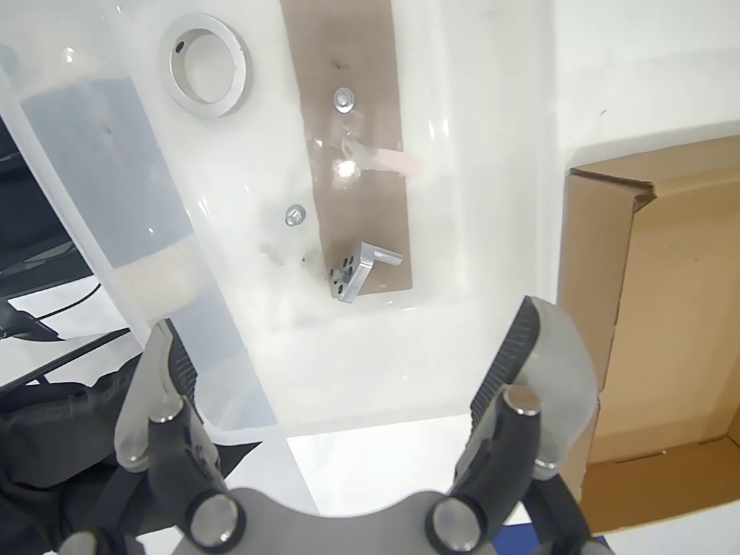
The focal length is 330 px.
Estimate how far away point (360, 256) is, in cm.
21.9
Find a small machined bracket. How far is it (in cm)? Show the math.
Location: (358, 271)
Edge pixels: (332, 289), (384, 248)
Size in the image = sqrt((384 - 332)^2 + (289 - 248)^2) = 66 px
Real size: about 4.7 cm
Distance = focal length * real size / size in the image = 330 * 4.7 / 66 = 23.5 cm
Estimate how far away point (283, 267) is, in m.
0.24
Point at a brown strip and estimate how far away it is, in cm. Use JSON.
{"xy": [355, 126], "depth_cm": 19.8}
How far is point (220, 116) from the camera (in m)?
0.19
